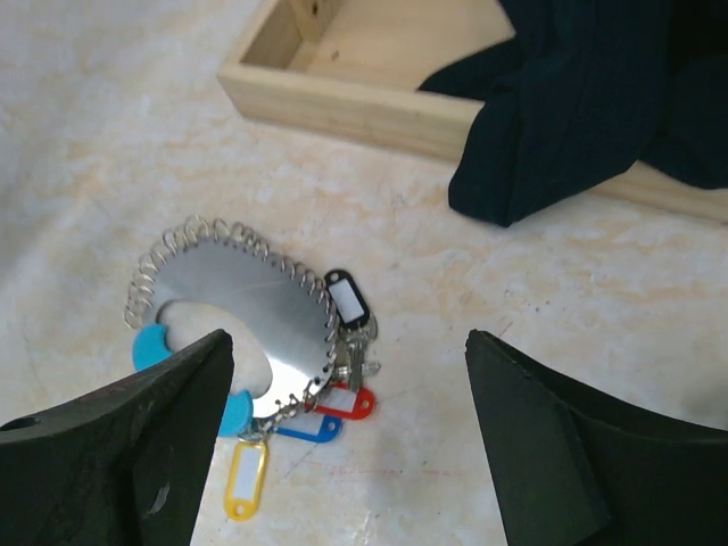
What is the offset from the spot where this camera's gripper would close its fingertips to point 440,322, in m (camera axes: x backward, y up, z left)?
(-0.135, -0.009, -0.053)

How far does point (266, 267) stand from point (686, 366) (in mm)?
268

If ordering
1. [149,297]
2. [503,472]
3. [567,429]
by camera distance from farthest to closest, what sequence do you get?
[149,297] → [503,472] → [567,429]

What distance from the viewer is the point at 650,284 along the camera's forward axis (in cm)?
26.5

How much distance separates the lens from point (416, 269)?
301mm

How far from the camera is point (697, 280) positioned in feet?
0.852

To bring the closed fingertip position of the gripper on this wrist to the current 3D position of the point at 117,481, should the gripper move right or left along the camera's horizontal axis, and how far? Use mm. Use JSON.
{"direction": "left", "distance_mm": 38}

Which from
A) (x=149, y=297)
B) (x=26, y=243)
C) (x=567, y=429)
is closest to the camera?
(x=567, y=429)

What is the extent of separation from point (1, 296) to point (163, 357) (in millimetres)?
184

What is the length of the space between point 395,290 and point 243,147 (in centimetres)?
19.0

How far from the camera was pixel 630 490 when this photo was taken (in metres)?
0.062

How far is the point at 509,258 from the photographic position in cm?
29.0

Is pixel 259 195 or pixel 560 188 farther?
pixel 259 195

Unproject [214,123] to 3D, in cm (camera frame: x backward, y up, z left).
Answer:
(-40.0, 13.8, 13.5)

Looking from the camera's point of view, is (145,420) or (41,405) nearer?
(145,420)

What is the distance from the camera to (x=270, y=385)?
0.955ft

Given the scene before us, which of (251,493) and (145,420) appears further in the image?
(251,493)

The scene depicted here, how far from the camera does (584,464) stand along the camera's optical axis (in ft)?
0.244

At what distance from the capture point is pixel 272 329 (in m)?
0.301

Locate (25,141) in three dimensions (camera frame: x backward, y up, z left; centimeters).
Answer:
(-45.0, 13.8, 34.6)

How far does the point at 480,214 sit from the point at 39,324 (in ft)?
1.154

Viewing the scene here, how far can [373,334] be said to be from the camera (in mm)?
289

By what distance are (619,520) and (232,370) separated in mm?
114

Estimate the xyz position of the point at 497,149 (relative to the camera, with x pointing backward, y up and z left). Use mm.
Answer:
(-264, 76, -80)

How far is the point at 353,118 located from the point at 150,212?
0.190 meters

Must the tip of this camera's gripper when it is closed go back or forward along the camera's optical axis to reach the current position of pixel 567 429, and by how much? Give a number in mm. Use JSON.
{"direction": "back", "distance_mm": 69}

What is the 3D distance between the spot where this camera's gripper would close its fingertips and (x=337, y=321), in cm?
14.3
